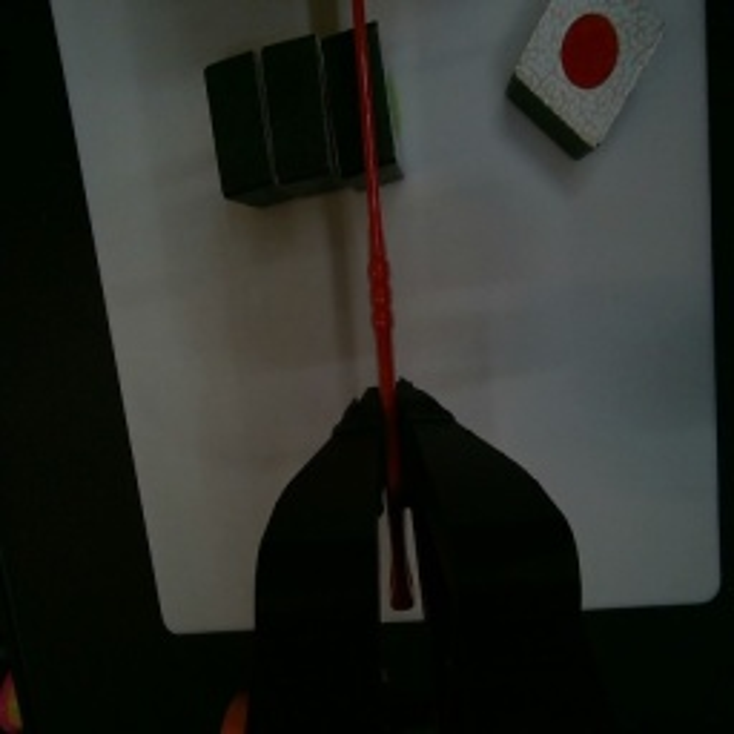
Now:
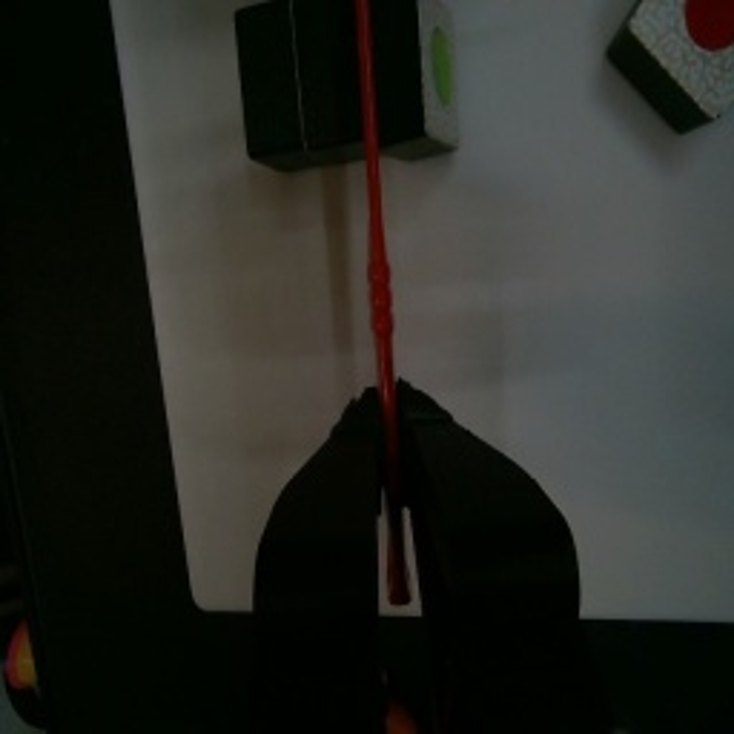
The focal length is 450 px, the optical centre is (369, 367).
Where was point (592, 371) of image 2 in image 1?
[537, 379]
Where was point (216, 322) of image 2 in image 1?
[189, 348]
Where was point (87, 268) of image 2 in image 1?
[68, 302]
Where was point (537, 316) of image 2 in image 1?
[485, 330]
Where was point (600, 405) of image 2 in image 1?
[547, 411]
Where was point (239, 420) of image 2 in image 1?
[213, 439]
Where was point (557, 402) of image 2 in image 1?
[507, 410]
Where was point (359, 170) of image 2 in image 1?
[322, 202]
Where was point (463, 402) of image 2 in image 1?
hidden
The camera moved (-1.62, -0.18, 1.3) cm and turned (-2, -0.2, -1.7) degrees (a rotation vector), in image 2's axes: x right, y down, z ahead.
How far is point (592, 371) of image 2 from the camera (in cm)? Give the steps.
Same point in image 1: (537, 379)
Lens distortion: small
With the camera's turn undone = (537, 379) rotated by (2, 0.2, 1.7) degrees = (539, 368)
Shift in x = 539 - 592 = -53 px
Pixels from centre = 539 - 369 = 170 px
Depth = (focal length * move right - pixels from centre * move ahead) / shift = (450 * (-1.62) - 170 * 1.3) / (-53) = (-729 - 221) / (-53) = -950 / (-53) = 17.9 cm
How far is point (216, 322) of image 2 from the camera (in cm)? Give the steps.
Same point in image 1: (189, 348)
Lens distortion: small, but non-square pixels can throw off triangulation
Estimated depth ≈ 19.9 cm
